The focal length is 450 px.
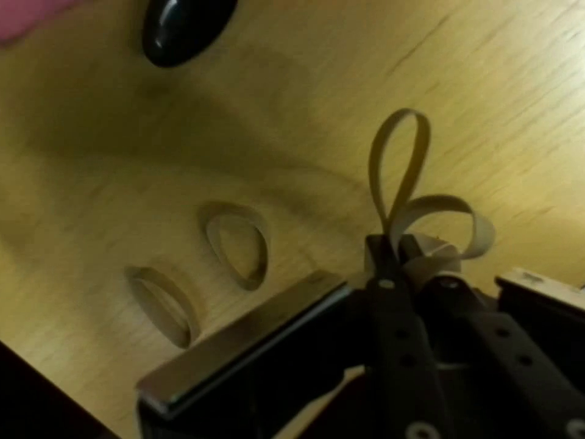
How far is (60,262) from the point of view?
294 mm

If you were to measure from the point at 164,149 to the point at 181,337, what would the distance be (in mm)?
124

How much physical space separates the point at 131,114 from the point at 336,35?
0.118 m

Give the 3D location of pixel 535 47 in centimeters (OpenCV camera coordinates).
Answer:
(11.2, -7.9, 20.0)

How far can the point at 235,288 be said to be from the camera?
0.906 ft

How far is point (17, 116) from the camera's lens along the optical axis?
0.263m

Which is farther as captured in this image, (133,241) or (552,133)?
(133,241)

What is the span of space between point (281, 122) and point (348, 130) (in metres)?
0.035

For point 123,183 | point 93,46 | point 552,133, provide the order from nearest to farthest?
point 552,133
point 93,46
point 123,183

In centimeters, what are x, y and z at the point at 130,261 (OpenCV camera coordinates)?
(-10.1, 2.6, 28.4)

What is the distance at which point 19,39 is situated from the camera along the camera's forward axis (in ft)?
0.806

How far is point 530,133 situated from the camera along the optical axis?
0.213 meters

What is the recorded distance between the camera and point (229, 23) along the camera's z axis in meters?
0.222

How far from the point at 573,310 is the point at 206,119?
7.63 inches

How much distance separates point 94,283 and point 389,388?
26.1 cm

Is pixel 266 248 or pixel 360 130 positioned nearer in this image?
pixel 360 130

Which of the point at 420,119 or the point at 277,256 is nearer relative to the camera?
the point at 420,119

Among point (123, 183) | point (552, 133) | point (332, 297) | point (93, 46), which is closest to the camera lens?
point (332, 297)

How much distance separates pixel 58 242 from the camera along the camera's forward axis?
289mm

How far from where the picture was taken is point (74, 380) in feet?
1.073

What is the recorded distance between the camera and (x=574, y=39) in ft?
0.642

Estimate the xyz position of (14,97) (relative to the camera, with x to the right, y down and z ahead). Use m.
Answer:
(-0.155, -0.068, 0.259)

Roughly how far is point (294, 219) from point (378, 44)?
0.333 feet
